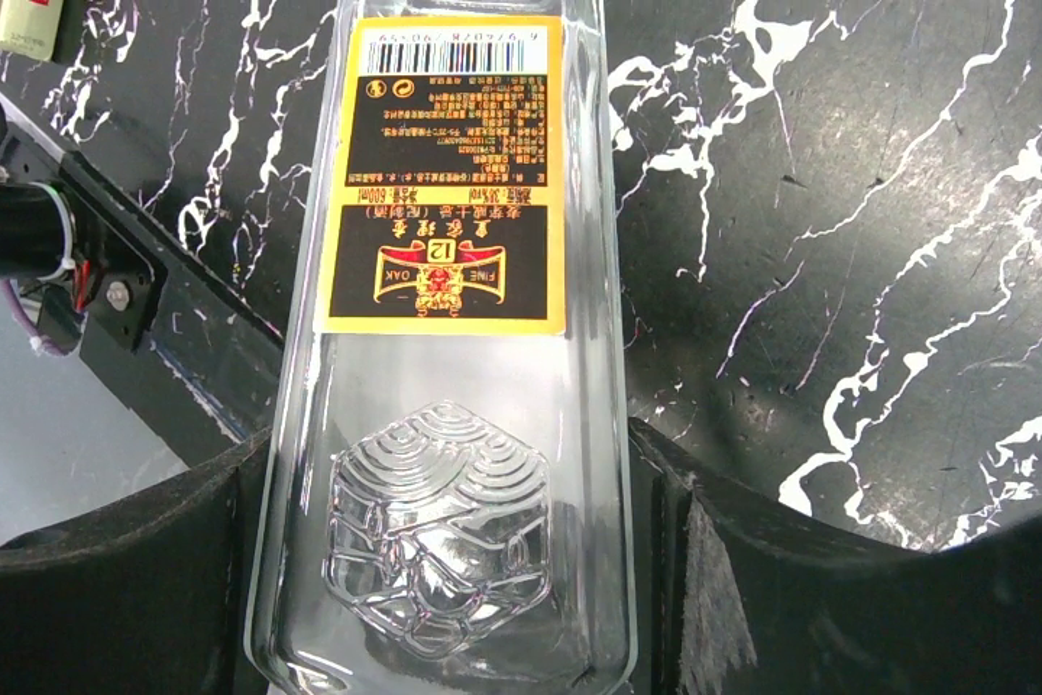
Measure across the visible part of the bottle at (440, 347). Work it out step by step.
Actual span ≈ 6.2 cm
Edge pixels: (287, 347), (621, 347)
Apparent span = 621 - 287 = 334 px
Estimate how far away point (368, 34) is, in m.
0.131
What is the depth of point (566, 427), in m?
0.106
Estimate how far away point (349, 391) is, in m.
0.110
